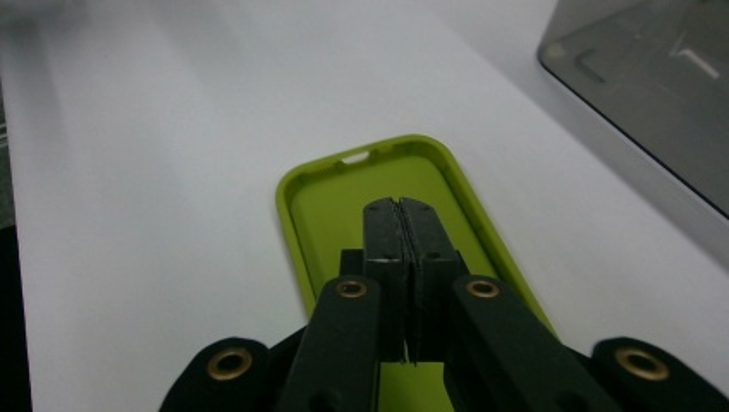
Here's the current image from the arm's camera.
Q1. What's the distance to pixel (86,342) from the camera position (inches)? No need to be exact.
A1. 5 inches

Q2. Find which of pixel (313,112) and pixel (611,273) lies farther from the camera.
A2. Pixel (313,112)

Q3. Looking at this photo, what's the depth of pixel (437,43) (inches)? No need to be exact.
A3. 8 inches

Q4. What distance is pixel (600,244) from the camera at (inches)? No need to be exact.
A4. 6 inches

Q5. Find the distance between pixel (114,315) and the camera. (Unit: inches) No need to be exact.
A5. 5 inches

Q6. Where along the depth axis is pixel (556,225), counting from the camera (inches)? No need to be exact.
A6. 6 inches

